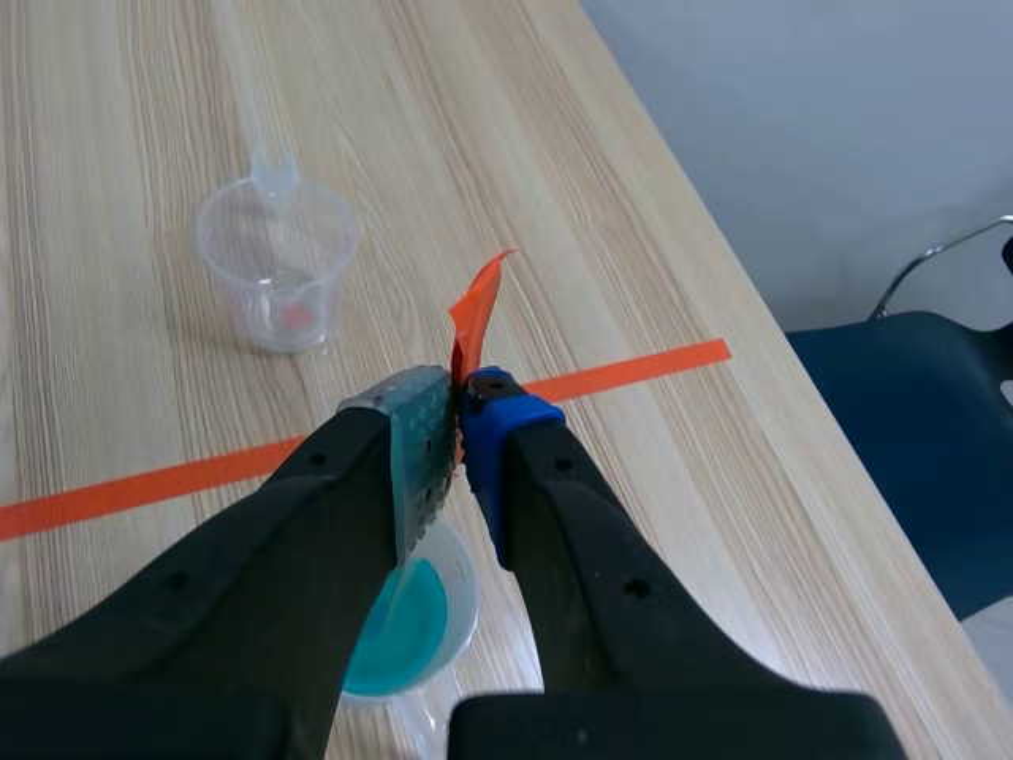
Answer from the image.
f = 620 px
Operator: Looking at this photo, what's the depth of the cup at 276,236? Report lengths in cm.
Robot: Around 46.8 cm.
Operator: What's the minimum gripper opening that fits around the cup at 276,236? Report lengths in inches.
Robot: It's about 4.0 in across.
